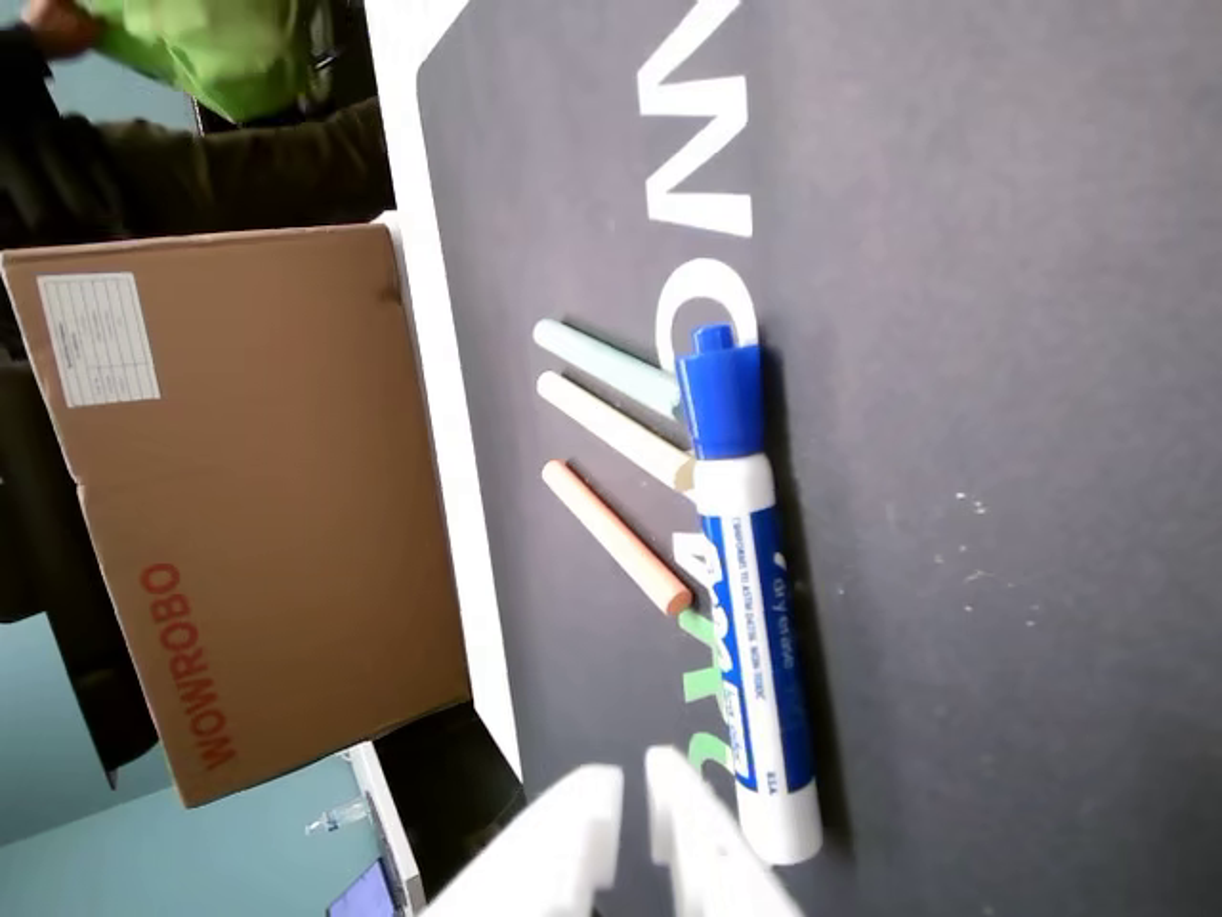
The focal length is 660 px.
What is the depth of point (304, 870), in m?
2.31
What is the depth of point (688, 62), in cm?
14.2
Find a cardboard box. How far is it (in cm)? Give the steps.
Position in the image: (249, 495)
Endpoints: (191, 236), (354, 743)
Size in pixels = sqrt((354 - 191)^2 + (743 - 236)^2) = 533 px
True size: about 38.8 cm
Depth = focal length * true size / size in pixels = 660 * 38.8 / 533 = 48.0 cm
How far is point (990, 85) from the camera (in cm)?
9.2
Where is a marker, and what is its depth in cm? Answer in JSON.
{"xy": [747, 595], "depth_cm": 14.0}
